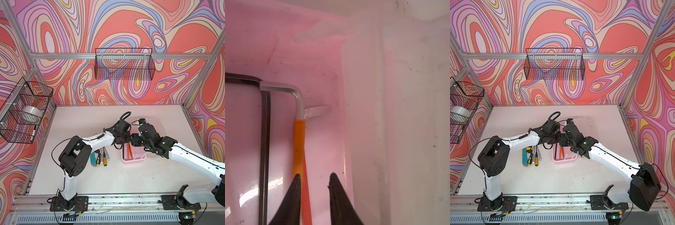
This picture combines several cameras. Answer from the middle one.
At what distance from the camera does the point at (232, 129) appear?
10.2 centimetres
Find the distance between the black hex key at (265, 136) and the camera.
11.6 centimetres
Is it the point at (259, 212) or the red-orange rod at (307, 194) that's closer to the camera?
the point at (259, 212)
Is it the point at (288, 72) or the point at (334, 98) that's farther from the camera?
the point at (334, 98)
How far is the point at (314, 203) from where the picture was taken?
16.2 centimetres
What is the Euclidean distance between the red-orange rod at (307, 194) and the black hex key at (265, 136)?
8.9 centimetres
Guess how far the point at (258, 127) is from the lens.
11.6 centimetres
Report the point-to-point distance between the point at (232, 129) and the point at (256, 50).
7.5 centimetres
